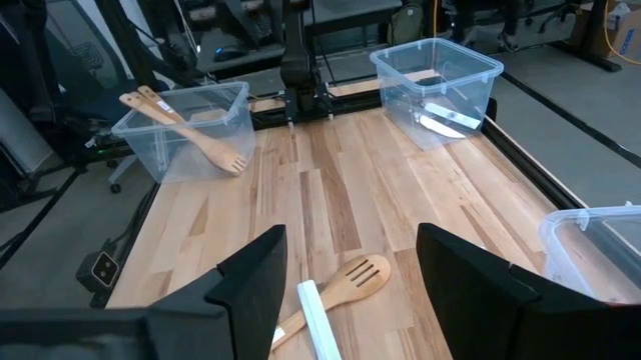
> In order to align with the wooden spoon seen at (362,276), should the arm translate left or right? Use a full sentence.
The side of the gripper that the wooden spoon seen at (362,276) is on is the right.
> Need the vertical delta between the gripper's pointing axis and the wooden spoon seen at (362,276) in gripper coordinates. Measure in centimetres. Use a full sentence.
In the tool frame, the up-or-down offset from the tool line to the wooden spoon seen at (362,276) is 23.4 centimeters down.
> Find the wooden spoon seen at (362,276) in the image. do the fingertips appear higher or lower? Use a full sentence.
The fingertips are higher in the image.
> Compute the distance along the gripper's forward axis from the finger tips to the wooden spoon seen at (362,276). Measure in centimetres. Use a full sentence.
Counting only the direction the gripper points, the wooden spoon seen at (362,276) is ahead of the jaw tips by 28.6 centimeters.
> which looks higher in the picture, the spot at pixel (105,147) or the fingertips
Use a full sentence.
In the picture, the spot at pixel (105,147) appears higher than the fingertips.
